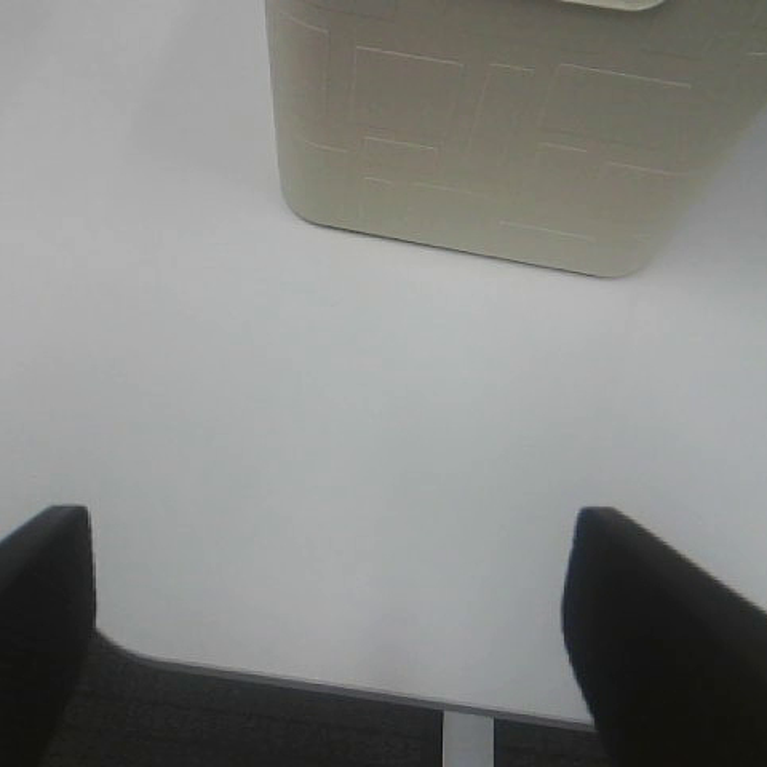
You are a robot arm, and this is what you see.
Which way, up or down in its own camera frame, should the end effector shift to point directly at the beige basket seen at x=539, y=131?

up

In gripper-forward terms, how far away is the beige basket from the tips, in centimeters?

~29.5 cm

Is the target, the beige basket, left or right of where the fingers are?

right

